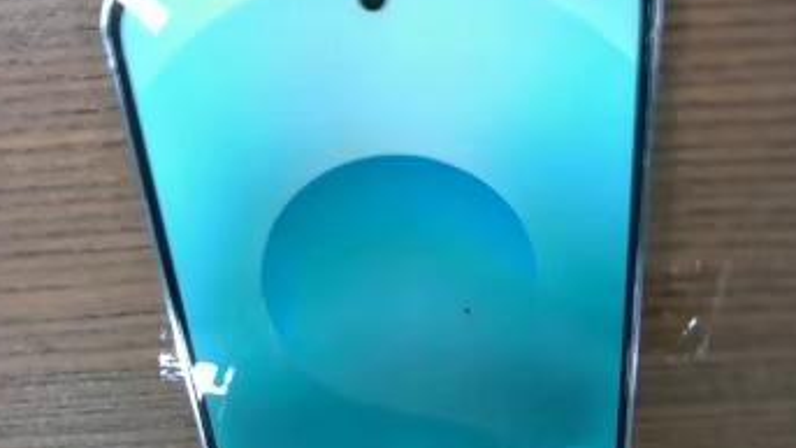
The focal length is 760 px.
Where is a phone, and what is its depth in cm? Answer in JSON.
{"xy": [388, 96], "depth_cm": 9.9}
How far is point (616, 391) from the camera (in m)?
0.119
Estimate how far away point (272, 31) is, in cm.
9.6
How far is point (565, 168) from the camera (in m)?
0.103
